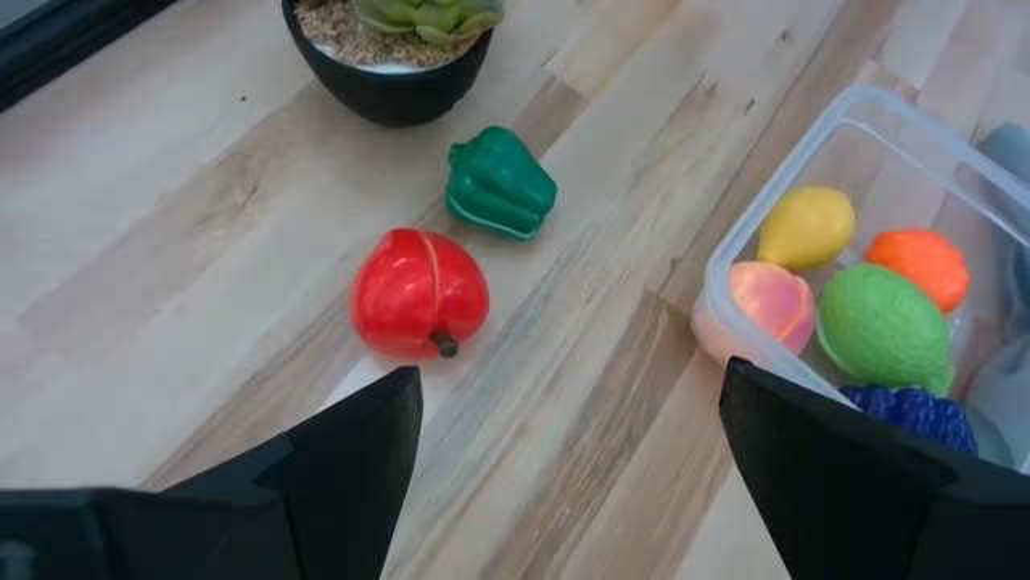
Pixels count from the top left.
Operator: Is the dark green pepper at pixel (501, 181) small enough across to fit a 11 cm opening? (Y/N)
Robot: Y
Operator: How far does the dark green pepper at pixel (501, 181) sit from the red pepper at pixel (420, 294)? A rough figure will do. Tell me briefly.
Robot: Somewhere around 7 cm.
